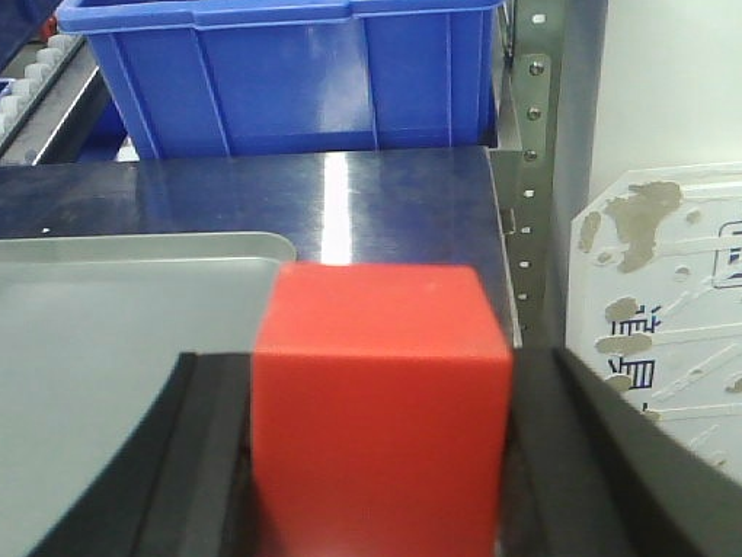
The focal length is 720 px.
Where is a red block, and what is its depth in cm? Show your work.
Pixel: (383, 359)
Endpoints: (252, 412), (505, 419)
Size in pixels = √((505 - 252)² + (419 - 412)²) = 253 px
Physical size ≈ 3.1 cm
Distance = focal length × physical size / size in pixels = 720 × 3.1 / 253 = 8.8 cm
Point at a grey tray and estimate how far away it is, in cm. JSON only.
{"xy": [47, 341], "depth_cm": 43.4}
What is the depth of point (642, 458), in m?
0.078
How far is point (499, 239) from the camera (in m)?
0.495
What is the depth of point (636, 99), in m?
0.788
